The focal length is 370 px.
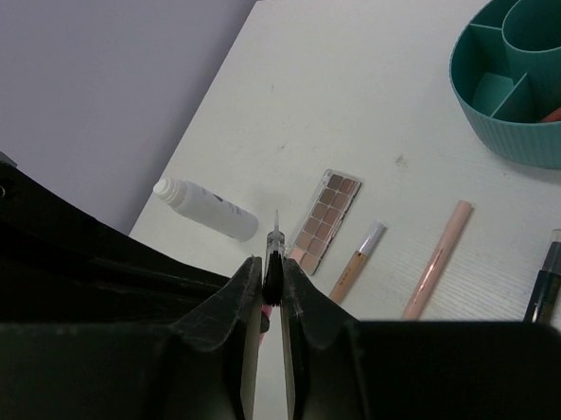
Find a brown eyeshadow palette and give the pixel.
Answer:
(325, 220)

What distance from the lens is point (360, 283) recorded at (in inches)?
16.09

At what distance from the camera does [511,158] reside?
333 millimetres

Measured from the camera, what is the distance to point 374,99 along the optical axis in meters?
0.491

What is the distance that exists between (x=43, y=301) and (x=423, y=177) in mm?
377

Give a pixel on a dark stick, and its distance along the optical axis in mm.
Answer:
[548, 279], 301 mm

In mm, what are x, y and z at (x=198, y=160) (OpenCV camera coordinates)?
(-155, -93, 697)

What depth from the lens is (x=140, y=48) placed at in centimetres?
69.2

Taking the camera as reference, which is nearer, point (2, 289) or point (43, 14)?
point (2, 289)

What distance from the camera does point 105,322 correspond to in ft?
0.438

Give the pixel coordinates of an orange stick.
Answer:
[357, 262]

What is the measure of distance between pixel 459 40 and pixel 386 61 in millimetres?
179

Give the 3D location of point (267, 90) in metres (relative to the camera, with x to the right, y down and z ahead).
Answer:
(-0.023, -0.206, 0.642)

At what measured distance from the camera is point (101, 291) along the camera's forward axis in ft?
0.449

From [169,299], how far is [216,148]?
0.549 m

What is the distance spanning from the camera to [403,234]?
40.0cm

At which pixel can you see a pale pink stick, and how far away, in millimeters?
[436,260], 363 millimeters

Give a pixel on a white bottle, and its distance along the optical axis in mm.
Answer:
[207, 208], 472 mm

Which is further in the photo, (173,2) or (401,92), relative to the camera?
(173,2)

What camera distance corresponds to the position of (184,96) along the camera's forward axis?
776 mm

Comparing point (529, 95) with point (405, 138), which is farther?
point (405, 138)

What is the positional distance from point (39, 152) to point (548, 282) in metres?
0.739
